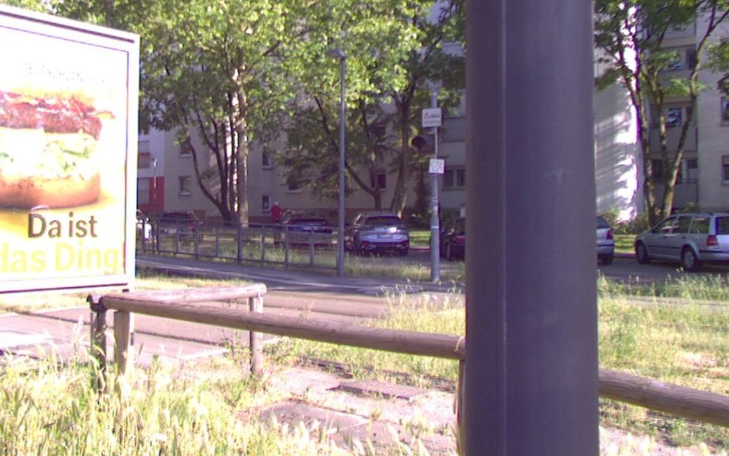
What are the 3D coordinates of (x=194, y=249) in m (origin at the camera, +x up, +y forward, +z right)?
(-0.54, 18.99, -4.13)

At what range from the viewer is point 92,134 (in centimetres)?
575

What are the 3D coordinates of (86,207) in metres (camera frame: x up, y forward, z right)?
(0.14, 5.70, -2.08)

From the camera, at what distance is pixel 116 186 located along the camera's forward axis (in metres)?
5.93

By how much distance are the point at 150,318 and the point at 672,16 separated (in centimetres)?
2562

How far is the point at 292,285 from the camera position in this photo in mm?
15171

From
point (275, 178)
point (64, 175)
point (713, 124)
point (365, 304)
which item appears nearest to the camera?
point (64, 175)

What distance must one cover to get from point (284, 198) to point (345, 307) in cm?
4140

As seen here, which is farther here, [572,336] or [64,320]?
[64,320]

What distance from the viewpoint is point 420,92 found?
4154cm

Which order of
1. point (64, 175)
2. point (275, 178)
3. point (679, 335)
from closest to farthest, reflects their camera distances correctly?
1. point (64, 175)
2. point (679, 335)
3. point (275, 178)

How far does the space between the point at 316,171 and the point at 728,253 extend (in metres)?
28.6

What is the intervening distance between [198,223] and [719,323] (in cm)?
1204

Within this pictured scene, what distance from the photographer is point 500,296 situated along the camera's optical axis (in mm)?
12412

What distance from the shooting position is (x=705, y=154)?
41.5 meters

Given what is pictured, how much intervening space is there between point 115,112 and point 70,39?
0.64 meters

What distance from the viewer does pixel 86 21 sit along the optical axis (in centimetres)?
568

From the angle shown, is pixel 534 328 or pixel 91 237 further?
pixel 534 328

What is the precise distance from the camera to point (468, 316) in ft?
34.0

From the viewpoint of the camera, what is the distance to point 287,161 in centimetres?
4584

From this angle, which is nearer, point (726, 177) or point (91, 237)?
point (91, 237)

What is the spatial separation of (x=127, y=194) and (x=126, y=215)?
158 mm

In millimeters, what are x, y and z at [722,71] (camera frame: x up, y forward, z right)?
(6269, 34849, 14318)
